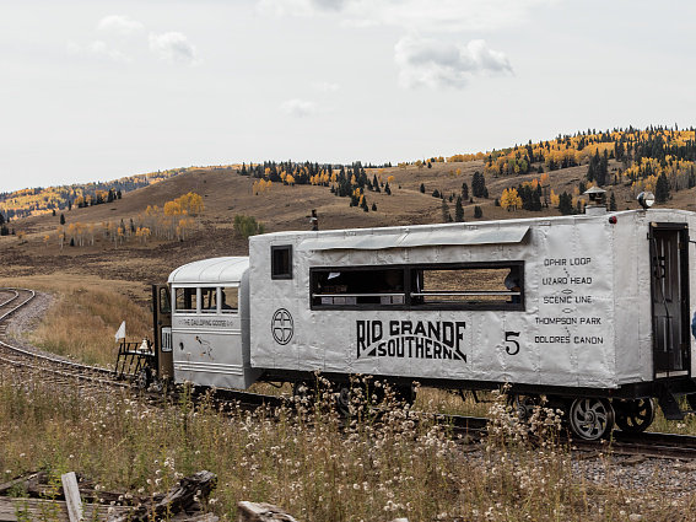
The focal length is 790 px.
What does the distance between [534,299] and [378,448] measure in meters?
3.68

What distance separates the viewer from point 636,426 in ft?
38.5

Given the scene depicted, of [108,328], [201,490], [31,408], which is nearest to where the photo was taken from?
[201,490]

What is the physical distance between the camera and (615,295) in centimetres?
1014

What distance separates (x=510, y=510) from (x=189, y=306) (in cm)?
1174

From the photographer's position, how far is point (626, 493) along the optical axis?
753 cm

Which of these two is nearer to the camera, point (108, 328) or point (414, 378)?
point (414, 378)

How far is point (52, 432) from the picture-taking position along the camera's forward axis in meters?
10.8

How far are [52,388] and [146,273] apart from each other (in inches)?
2625

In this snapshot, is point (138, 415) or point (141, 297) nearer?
point (138, 415)

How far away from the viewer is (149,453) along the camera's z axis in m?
9.13

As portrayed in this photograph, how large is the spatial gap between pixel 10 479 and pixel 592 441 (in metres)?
7.08

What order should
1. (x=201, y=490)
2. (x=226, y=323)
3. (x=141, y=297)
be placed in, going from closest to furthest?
(x=201, y=490) < (x=226, y=323) < (x=141, y=297)

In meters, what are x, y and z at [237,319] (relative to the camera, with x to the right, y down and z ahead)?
(-2.09, 1.14, 15.78)

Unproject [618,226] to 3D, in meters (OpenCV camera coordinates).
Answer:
(3.61, -0.45, 10.21)

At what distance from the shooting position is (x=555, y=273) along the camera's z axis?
10.8 metres

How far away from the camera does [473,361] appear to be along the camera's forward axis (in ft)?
38.3

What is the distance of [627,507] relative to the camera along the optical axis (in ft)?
23.5

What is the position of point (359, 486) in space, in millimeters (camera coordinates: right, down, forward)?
(112, 1961, 6987)

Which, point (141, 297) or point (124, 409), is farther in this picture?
point (141, 297)

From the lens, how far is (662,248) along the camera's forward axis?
11139 millimetres

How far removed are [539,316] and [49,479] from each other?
20.8 ft

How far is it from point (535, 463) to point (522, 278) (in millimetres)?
4103
